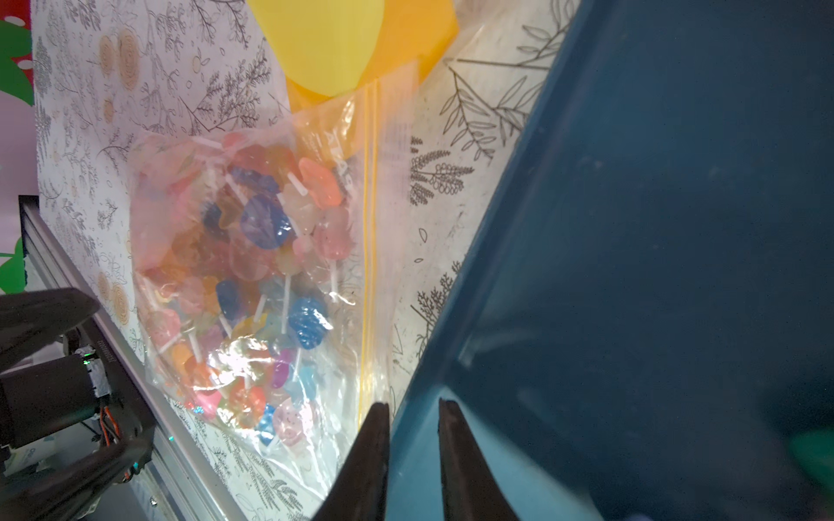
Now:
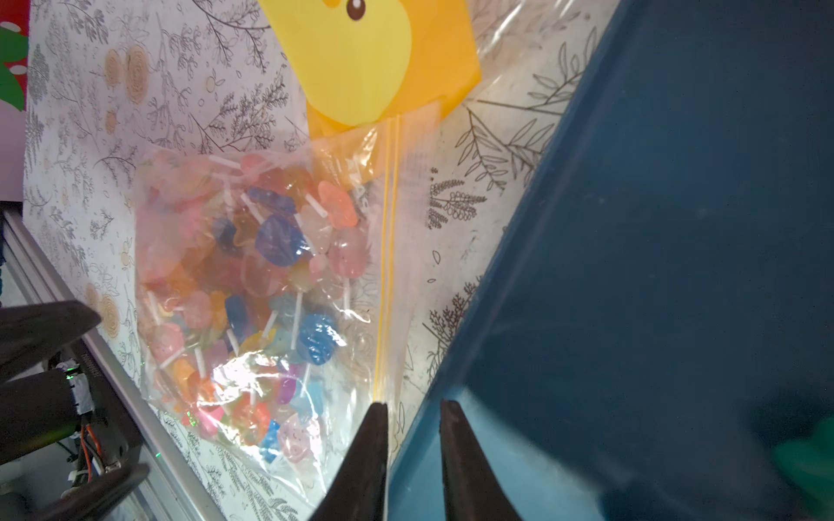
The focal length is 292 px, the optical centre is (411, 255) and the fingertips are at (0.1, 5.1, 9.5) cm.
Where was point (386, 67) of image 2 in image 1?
[360, 27]
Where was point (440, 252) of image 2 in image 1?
[427, 229]
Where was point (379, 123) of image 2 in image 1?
[357, 91]
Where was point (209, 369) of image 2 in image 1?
[204, 354]
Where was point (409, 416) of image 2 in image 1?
[398, 400]
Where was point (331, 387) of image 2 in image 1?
[323, 372]
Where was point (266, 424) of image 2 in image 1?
[260, 408]
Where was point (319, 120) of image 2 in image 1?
[297, 92]
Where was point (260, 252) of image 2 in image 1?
[246, 234]
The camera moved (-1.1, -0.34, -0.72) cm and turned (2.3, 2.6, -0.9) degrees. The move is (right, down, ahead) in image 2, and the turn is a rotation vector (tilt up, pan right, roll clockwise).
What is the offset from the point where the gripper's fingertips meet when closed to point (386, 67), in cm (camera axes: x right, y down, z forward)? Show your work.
Same point in image 1: (360, 27)
Lens distortion: small
Corrected for the turn = (360, 27) rotated by (-2.3, -2.6, 0.9) degrees = (351, 43)
Shift in x = 351 − 386 = -35 px
Pixels from centre = 351 − 411 = -60 px
Depth = (focal length × move right − pixels from centre × move ahead) / shift = (292 × (-1.1) − (-60) × (-0.72)) / (-35) = (-321.2 − 43.2) / (-35) = -364.4 / (-35) = 10.4 cm
Right of the camera ≈ -0.9 cm
Down from the camera ≈ -6.2 cm
From the fingertips = (right, down, depth) − fingertips = (-0.9, -6.2, 10.4) − (0.1, 5.1, 9.5) = (-1.0, -11.3, 0.9) cm
If I closed now, would that point be between the fingertips? no
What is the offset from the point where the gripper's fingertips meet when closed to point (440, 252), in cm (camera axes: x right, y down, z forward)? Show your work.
Same point in image 1: (427, 229)
Lens distortion: small
Corrected for the turn = (427, 229) rotated by (-2.3, -2.6, 0.9) degrees = (414, 241)
Shift in x = 414 − 440 = -26 px
Pixels from centre = 414 − 411 = 3 px
Depth = (focal length × move right − pixels from centre × move ahead) / shift = (292 × (-1.1) − 3 × (-0.72)) / (-26) = (-321.2 − (-2.16)) / (-26) = -319.04 / (-26) = 12.3 cm
Right of the camera = (x − centre x) × depth / focal length = (440 − 411) × 12.3 / 292 = 1.2 cm
Down from the camera = (y − centre y) × depth / focal length = (252 − 255) × 12.3 / 292 = -0.1 cm
From the fingertips = (right, down, depth) − fingertips = (1.2, -0.1, 12.3) − (0.1, 5.1, 9.5) = (1.1, -5.2, 2.8) cm
If I closed now, would that point be between the fingertips? no
